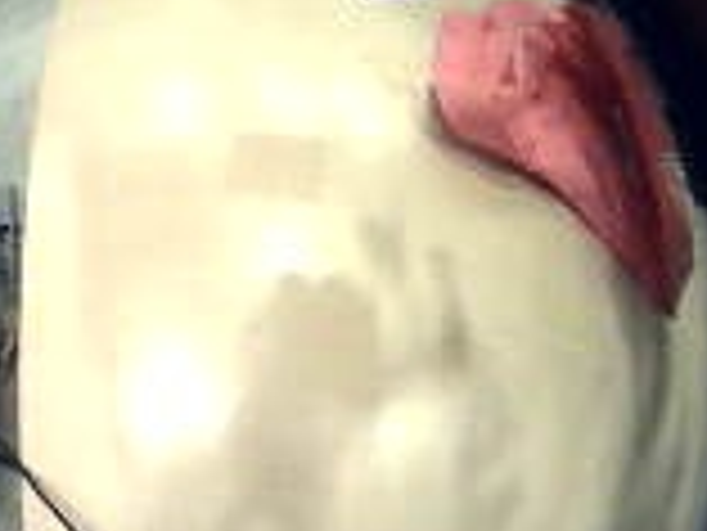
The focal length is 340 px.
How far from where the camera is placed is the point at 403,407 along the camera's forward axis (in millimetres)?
229

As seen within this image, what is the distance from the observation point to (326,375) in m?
0.223

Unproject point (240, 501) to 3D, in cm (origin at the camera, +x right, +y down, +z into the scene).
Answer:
(-6.1, 16.2, 19.5)

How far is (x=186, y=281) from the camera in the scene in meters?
0.218

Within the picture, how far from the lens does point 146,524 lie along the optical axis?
0.570 feet

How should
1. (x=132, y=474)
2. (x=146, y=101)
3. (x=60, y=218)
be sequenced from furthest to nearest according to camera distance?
(x=146, y=101) → (x=60, y=218) → (x=132, y=474)

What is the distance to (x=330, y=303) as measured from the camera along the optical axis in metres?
0.233

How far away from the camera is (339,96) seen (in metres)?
0.266

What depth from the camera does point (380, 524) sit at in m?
0.213

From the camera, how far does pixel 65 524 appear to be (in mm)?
147

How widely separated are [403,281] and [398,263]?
0.012 metres

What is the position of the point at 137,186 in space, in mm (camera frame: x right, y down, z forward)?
(-150, -69, 226)

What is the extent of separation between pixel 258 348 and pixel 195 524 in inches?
5.61

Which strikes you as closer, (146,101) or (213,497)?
(213,497)

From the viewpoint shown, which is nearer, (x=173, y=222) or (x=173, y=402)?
(x=173, y=402)

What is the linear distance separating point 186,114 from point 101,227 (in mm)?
112

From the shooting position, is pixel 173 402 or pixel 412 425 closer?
pixel 173 402

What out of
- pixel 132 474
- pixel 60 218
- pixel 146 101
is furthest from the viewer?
pixel 146 101

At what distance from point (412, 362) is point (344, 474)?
8.5 cm

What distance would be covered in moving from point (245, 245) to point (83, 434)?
0.196 meters

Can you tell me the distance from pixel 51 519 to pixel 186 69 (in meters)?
0.420

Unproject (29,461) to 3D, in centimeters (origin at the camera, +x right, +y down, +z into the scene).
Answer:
(-25.6, 16.3, 15.8)

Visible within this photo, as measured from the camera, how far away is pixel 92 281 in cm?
20.4
